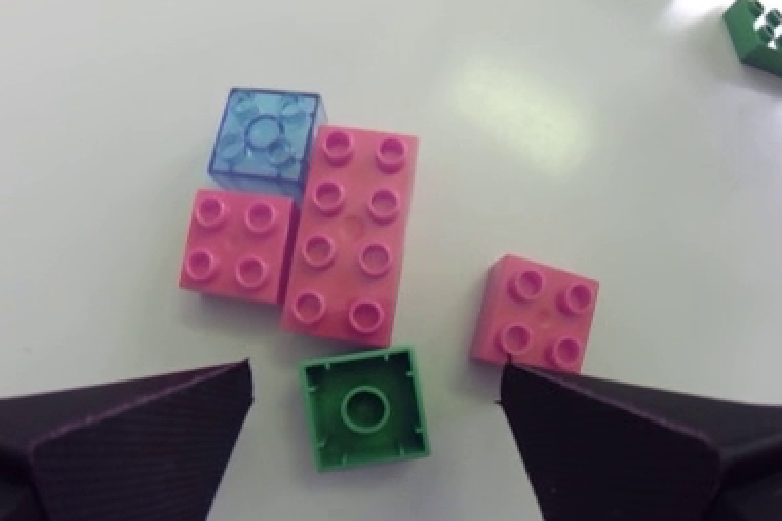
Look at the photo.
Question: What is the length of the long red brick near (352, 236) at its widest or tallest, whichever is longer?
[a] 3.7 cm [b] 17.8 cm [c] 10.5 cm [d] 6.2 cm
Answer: d

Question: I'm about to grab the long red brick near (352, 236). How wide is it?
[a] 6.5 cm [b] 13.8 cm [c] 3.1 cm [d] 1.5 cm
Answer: c

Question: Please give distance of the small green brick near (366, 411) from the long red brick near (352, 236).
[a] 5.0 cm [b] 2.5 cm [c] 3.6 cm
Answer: a

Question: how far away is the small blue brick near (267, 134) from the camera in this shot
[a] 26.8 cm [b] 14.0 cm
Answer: b

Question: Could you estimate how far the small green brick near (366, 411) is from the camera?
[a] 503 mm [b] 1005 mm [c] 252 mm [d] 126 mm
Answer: d

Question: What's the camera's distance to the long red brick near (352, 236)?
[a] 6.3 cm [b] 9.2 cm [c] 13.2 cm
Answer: c

